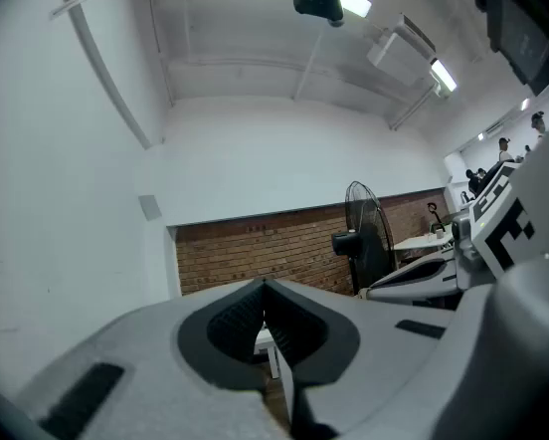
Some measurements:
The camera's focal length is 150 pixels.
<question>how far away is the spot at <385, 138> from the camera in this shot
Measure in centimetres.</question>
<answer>226.0 centimetres</answer>
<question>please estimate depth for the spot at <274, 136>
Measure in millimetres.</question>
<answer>1597 millimetres</answer>
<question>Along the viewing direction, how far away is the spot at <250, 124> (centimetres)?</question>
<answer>156.7 centimetres</answer>
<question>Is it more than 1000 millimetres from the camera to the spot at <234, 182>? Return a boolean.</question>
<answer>true</answer>
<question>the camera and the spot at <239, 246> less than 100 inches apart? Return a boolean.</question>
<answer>true</answer>
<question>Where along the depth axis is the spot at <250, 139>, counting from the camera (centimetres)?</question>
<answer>150.7 centimetres</answer>
